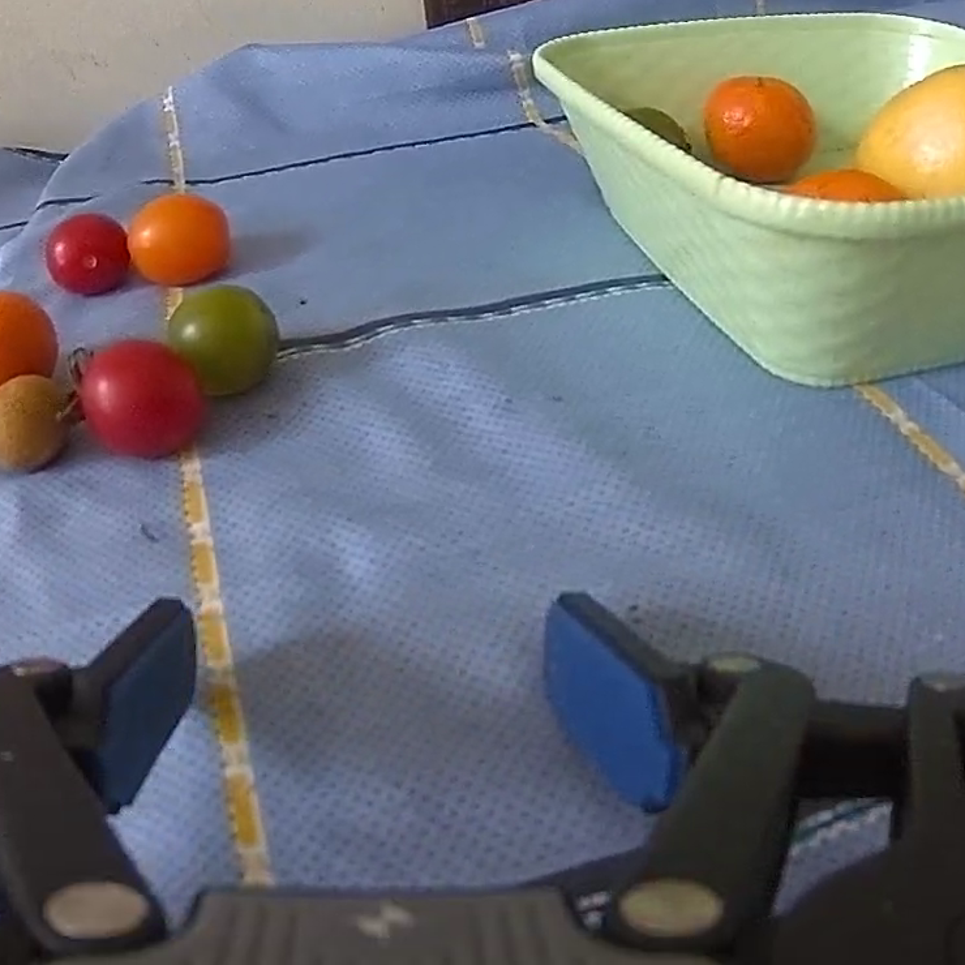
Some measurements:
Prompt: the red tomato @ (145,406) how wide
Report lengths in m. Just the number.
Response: 0.03

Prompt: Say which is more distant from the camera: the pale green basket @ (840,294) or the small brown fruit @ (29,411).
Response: small brown fruit

